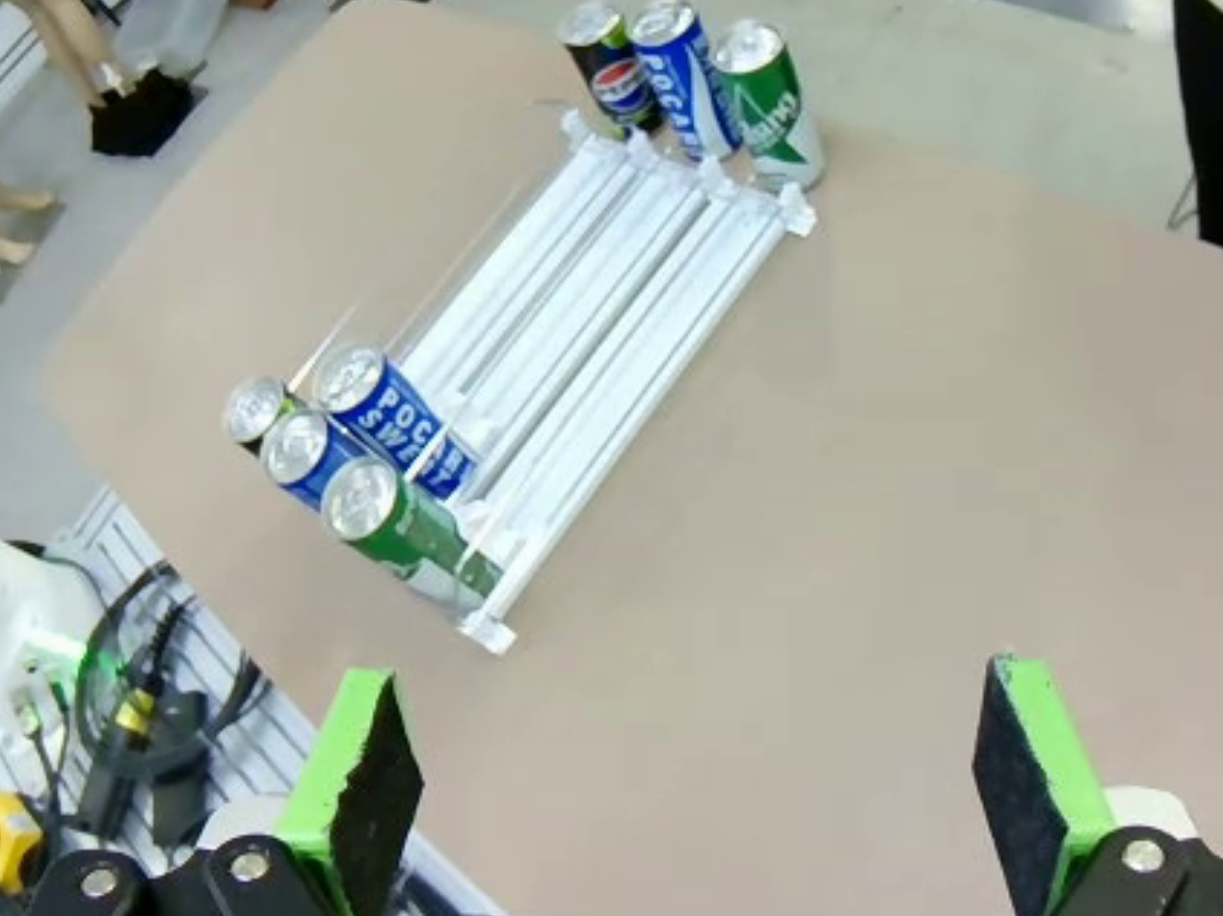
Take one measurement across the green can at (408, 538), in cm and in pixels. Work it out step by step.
Physical size: about 4.6 cm
Endpoints: (388, 565), (436, 503)
Size in the image = sqrt((436 - 388)^2 + (565 - 503)^2) = 78 px
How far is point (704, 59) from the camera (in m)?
0.740
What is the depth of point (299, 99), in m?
1.076
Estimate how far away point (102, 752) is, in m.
0.838
